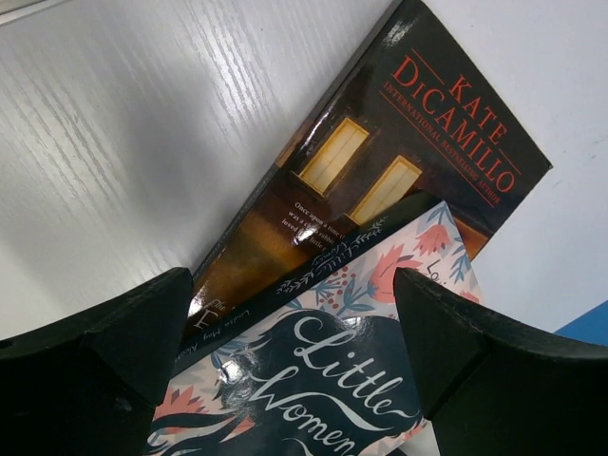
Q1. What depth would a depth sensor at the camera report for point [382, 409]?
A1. Close to 206 mm.

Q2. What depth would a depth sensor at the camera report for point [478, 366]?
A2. Close to 78 mm.

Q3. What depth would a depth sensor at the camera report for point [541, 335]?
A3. Close to 78 mm.

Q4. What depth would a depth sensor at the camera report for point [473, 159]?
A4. Close to 192 mm.

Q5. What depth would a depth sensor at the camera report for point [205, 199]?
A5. Close to 174 mm.

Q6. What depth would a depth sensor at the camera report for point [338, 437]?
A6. Close to 204 mm.

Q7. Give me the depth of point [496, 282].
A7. I'd say 249 mm.

